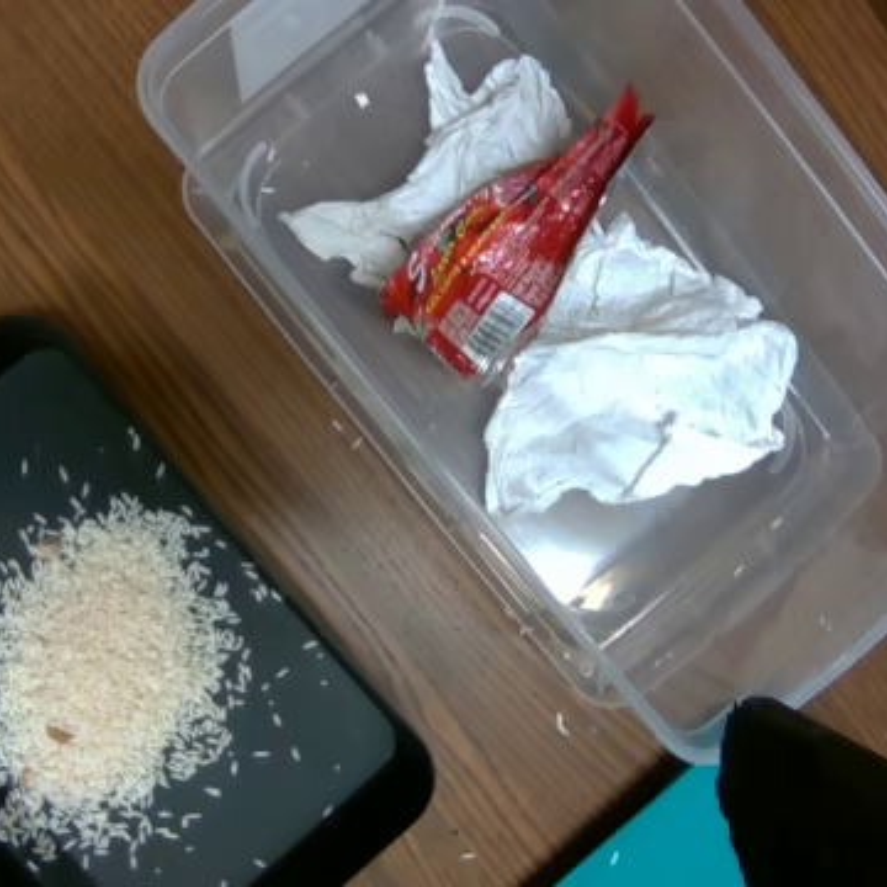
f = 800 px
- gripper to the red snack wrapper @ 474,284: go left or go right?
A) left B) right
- B)
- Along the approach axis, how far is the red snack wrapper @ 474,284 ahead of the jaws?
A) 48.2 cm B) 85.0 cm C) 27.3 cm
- C)
